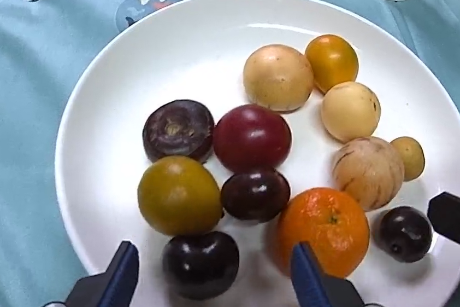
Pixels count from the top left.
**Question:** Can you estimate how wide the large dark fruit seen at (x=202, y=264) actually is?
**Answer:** ~3.3 centimetres.

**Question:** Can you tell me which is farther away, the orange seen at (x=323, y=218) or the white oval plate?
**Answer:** The white oval plate.

